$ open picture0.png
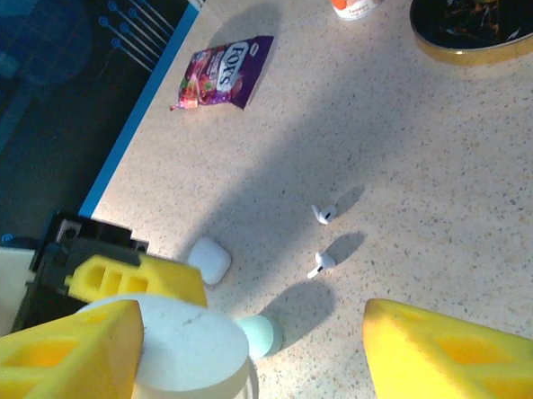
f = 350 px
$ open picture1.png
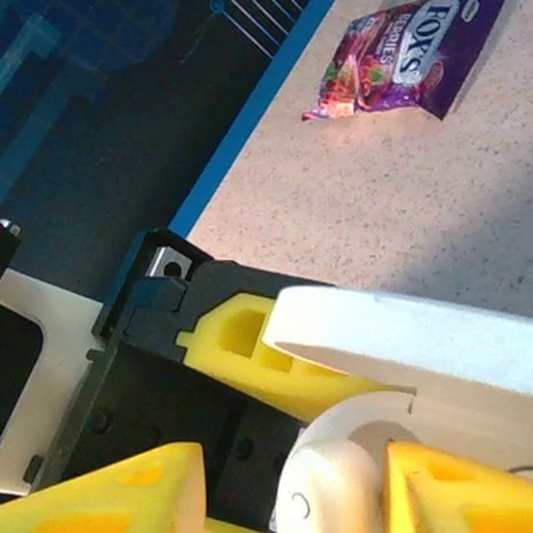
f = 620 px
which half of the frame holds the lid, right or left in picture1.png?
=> right
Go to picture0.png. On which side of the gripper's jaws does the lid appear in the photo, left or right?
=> left
